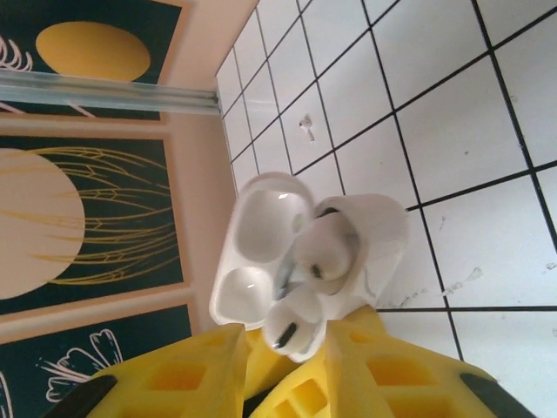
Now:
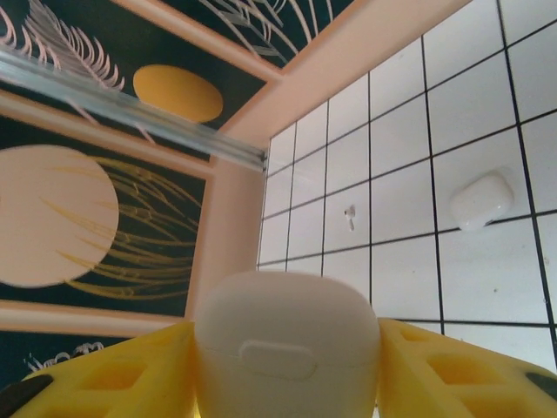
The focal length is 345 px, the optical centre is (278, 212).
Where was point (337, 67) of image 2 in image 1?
out of view
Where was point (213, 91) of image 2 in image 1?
[129, 37]
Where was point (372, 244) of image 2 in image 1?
[335, 148]
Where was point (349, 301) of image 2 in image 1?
moved
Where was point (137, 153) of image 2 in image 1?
[79, 133]
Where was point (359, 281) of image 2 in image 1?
[332, 193]
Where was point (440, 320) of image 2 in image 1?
[418, 205]
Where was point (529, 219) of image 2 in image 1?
[487, 57]
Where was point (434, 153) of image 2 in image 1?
[373, 22]
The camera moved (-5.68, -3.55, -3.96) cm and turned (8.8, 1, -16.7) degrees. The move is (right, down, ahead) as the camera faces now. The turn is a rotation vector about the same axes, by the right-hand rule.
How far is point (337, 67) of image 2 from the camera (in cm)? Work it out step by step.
In image 1: out of view, so can't triangulate
Depth by eye ≈ 58.3 cm
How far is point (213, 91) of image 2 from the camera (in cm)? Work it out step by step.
In image 1: (129, 37)
Lens distortion: small
Corrected for the turn = (129, 37) rotated by (-8.8, -1, 16.7) degrees = (178, 65)
Shift in x = 178 - 213 = -35 px
Pixels from centre = 178 - 278 = -100 px
Depth = (focal length × move right - pixels from centre × move ahead) / shift = (345 × (-5.68) - (-100) × (-3.96)) / (-35) = (-1959.6 - 396) / (-35) = -2355.6 / (-35) = 67.3 cm
